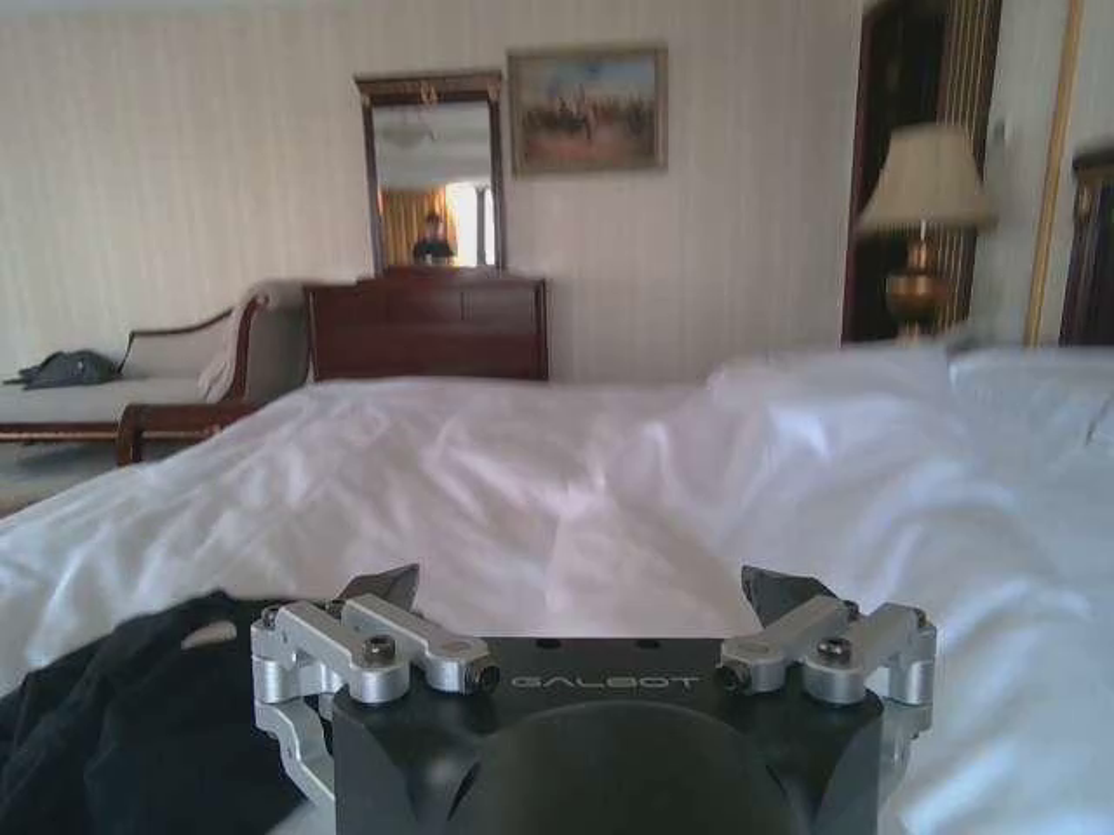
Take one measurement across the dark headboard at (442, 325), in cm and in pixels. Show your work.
Real size ≈ 112.7 cm
Opposite edges: (310, 325), (545, 325)
Size in pixels = 545 − 310 = 235 px
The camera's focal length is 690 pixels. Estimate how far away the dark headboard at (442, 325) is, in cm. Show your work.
Depth = focal length × real size ÷ size in pixels = 690 × 112.7 ÷ 235 = 330.9 cm
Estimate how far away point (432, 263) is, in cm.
361.0
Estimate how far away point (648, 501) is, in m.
0.49
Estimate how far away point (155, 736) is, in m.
0.36
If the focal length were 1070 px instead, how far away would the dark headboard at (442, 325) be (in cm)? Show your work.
Depth = focal length × real size ÷ size in pixels = 1070 × 112.7 ÷ 235 = 513.1 cm
